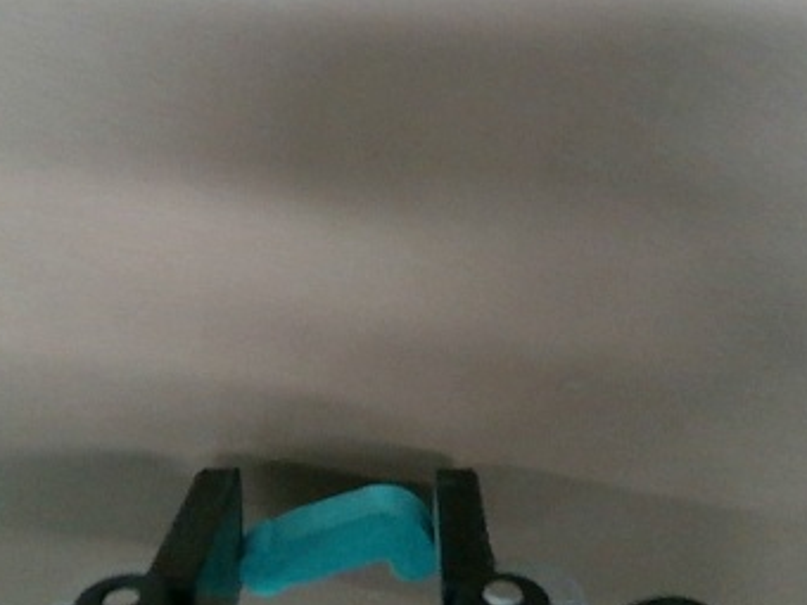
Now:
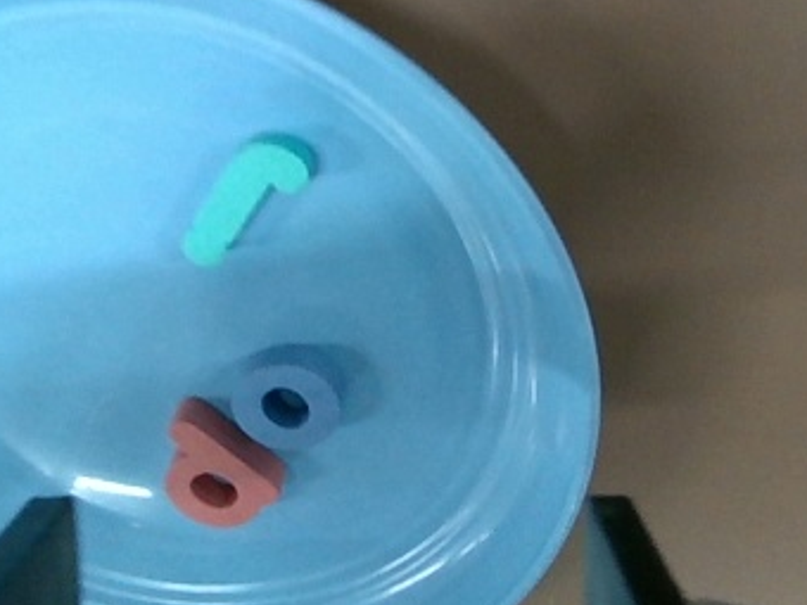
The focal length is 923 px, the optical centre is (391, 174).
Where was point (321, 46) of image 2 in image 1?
out of view
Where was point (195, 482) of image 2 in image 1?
out of view
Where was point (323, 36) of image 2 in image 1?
out of view
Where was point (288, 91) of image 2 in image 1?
out of view
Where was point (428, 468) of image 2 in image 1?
out of view
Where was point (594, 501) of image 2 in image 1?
on the gripper
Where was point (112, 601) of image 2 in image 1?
out of view
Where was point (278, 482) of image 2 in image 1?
out of view
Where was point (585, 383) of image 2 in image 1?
out of view
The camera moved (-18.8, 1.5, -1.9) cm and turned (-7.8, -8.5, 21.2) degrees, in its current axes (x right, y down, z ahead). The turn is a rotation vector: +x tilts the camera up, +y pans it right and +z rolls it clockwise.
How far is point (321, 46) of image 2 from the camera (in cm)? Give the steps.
Same point in image 1: out of view, so can't triangulate
Estimated depth ~ 16.1 cm
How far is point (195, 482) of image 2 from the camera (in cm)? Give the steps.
Same point in image 1: out of view, so can't triangulate
Estimated depth ~ 21.9 cm
